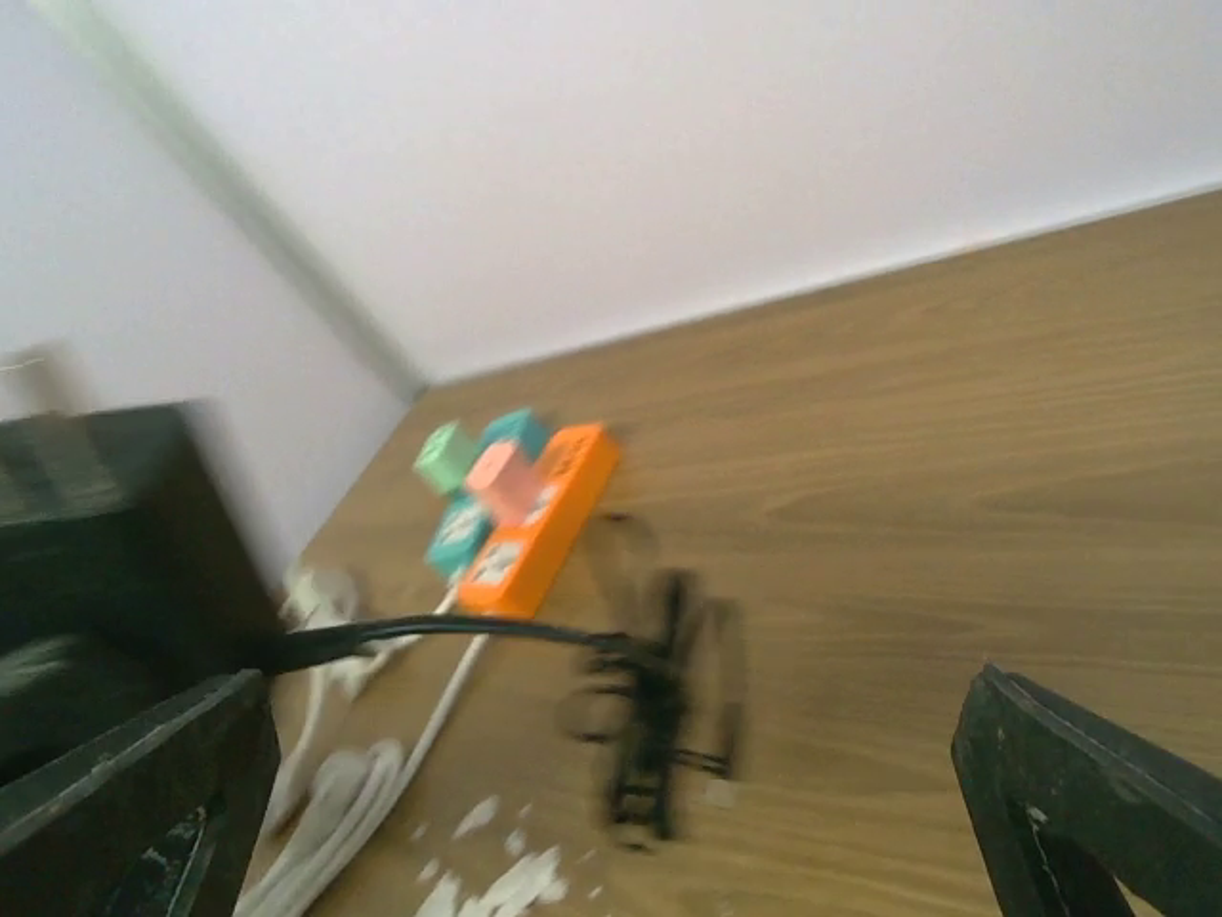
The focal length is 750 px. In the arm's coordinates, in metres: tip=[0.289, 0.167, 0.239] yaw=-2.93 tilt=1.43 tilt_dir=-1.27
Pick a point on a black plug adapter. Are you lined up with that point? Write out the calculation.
Black plug adapter: pixel (121, 543)
Going straight down, the gripper lands: below the picture
Gap right in the picture ≈ -0.042 m
Gap up in the picture ≈ 0.010 m
Picture right, in the arm's axes = (cos(yaw), sin(yaw)) = (cos(-2.93), sin(-2.93)) = (-0.978, -0.210)
Picture up, in the arm's axes = (-sin(yaw), cos(yaw)) = (0.210, -0.978)
Move = gap right × picture right + gap up × picture up = -0.042 × (-0.978, -0.210) + 0.010 × (0.210, -0.978) = (0.043, -0.001) m
Target = tip + move = (0.289, 0.167) + (0.043, -0.001) = (0.332, 0.166) m
Distance to move = √(0.043² + (-0.001)²) = 0.043 m
Lined up (within 0.02 m)? 0.043 ≥ 0.02, so no
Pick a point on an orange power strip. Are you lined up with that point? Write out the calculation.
Orange power strip: pixel (520, 562)
Going straight down, the gripper lands: below the picture
Gap right in the picture ≈ -0.185 m
Gap up in the picture ≈ 0.300 m
Picture right, in the arm's axes = (cos(yaw), sin(yaw)) = (cos(-2.93), sin(-2.93)) = (-0.978, -0.210)
Picture up, in the arm's axes = (-sin(yaw), cos(yaw)) = (0.210, -0.978)
Move = gap right × picture right + gap up × picture up = -0.185 × (-0.978, -0.210) + 0.300 × (0.210, -0.978) = (0.244, -0.255) m
Target = tip + move = (0.289, 0.167) + (0.244, -0.255) = (0.533, -0.088) m
Distance to move = √(0.244² + (-0.255)²) = 0.353 m
Lined up (within 0.02 m)? 0.353 ≥ 0.02, so no
